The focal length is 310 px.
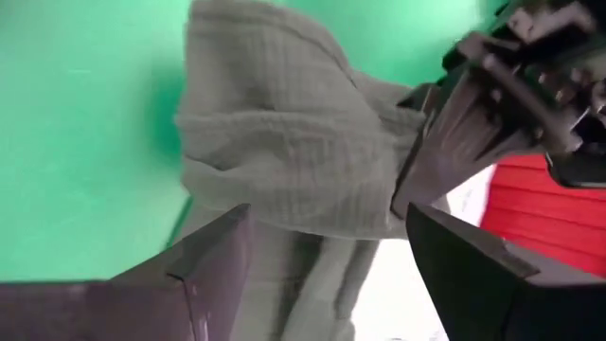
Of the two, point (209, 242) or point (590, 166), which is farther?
point (590, 166)

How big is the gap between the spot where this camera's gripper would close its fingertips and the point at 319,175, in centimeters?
5.8

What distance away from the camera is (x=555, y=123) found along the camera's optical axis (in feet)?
0.463

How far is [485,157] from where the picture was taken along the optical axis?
160mm

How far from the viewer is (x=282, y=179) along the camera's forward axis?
0.548ft

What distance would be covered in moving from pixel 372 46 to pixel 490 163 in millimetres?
244

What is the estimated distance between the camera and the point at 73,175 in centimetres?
21.8

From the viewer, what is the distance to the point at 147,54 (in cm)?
23.5

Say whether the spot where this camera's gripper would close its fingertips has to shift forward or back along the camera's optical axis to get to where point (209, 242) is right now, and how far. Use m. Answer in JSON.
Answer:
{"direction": "back", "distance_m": 0.035}

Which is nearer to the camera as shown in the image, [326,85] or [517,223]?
[326,85]

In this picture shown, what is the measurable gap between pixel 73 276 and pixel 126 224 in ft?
0.161

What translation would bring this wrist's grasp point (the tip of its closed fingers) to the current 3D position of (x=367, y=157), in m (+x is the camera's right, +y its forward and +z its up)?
(0.024, 0.055, 0.026)

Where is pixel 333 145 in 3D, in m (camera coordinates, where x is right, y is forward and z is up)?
(0.017, 0.163, 0.014)

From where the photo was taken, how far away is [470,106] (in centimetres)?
15.6

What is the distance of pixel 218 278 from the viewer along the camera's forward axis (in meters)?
0.073

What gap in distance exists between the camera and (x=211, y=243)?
7.3cm

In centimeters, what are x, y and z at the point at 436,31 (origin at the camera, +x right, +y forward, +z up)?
(18.3, 41.8, 19.1)

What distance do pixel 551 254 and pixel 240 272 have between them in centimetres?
43.4

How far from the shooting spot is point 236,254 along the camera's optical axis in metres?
0.085

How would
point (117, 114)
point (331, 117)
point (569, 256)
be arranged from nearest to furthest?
point (331, 117) → point (117, 114) → point (569, 256)

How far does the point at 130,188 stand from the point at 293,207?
147mm

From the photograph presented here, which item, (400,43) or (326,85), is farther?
(400,43)

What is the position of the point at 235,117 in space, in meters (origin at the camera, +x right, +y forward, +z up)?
(-0.037, 0.170, 0.030)

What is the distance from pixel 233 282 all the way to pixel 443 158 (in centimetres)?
12.6

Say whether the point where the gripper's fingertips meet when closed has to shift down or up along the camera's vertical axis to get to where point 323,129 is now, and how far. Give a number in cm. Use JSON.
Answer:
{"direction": "up", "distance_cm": 4.1}

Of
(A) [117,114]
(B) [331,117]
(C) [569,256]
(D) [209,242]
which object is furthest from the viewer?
(C) [569,256]

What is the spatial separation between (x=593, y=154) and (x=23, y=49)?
1.158 feet
